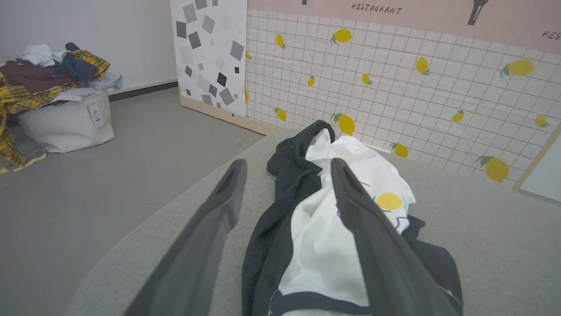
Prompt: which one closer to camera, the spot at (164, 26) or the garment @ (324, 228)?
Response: That would be the garment @ (324, 228).

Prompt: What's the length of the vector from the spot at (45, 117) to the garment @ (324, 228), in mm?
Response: About 1297 mm.

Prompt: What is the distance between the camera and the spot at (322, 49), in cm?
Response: 92.9 cm or so.

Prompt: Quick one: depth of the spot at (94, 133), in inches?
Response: Around 41.5 in.

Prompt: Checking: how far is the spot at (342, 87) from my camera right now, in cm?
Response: The spot at (342, 87) sits about 95.6 cm away.

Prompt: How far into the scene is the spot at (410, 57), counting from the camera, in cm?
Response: Around 78.8 cm.

